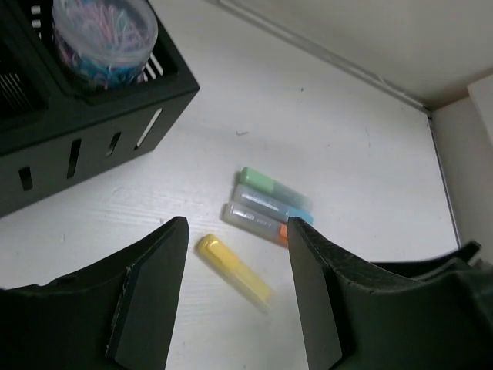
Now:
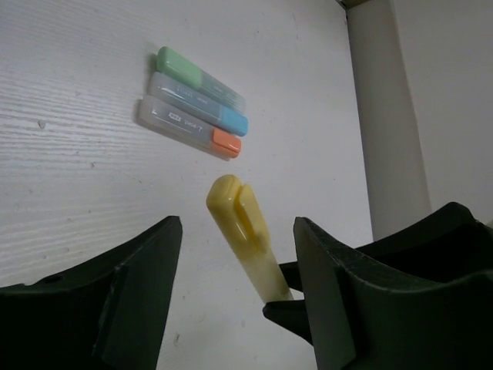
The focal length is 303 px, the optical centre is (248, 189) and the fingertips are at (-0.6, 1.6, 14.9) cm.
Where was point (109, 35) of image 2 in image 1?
[210, 162]
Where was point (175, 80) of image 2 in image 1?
[252, 189]
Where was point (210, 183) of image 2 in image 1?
[276, 269]
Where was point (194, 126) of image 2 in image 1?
[265, 223]
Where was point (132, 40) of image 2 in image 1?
[225, 163]
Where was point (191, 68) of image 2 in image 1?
[265, 180]
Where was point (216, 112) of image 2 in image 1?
[283, 212]
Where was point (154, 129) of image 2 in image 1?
[234, 225]
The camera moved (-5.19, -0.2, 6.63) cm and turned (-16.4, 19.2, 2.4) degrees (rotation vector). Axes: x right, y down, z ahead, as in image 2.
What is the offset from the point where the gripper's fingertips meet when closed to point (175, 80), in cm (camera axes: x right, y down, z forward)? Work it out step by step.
Match in image 1: (252, 189)
Lens distortion: small
Without the rotation = (252, 189) rotated by (16.4, -19.2, -2.4) degrees = (142, 99)
Disparity in x = 142 − 175 = -33 px
Pixels from centre = 142 − 248 = -106 px
Depth = (focal length × move right − pixels from centre × move ahead) / disparity = (303 × (-5.19) − (-106) × 6.63) / (-33) = (-1572.57 − (-702.78)) / (-33) = -869.79 / (-33) = 26.4 cm
Right of the camera = (x − centre x) × depth / focal length = (175 − 248) × 26.4 / 303 = -6.4 cm
Down from the camera = (y − centre y) × depth / focal length = (80 − 189) × 26.4 / 303 = -9.5 cm
Offset = (right, down, depth) − fingertips = (-6.4, -9.5, 26.4) − (-0.6, 1.6, 14.9) = (-5.8, -11.1, 11.5) cm
If I closed now, would that point be between the fingertips? no
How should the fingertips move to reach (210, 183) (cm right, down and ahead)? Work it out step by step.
Match in image 1: (276, 269)
Lens distortion: small
Without the rotation = (276, 269) rotated by (16.4, -19.2, -2.4) degrees = (175, 181)
Disparity in x = 175 − 210 = -35 px
Pixels from centre = 175 − 248 = -73 px
Depth = (focal length × move right − pixels from centre × move ahead) / disparity = (303 × (-5.19) − (-73) × 6.63) / (-35) = (-1572.57 − (-483.99)) / (-35) = -1088.58 / (-35) = 31.1 cm
Right of the camera = (x − centre x) × depth / focal length = (210 − 248) × 31.1 / 303 = -3.9 cm
Down from the camera = (y − centre y) × depth / focal length = (183 − 189) × 31.1 / 303 = -0.6 cm
Offset = (right, down, depth) − fingertips = (-3.9, -0.6, 31.1) − (-0.6, 1.6, 14.9) = (-3.3, -2.2, 16.2) cm
If I closed now, would that point be between the fingertips? no
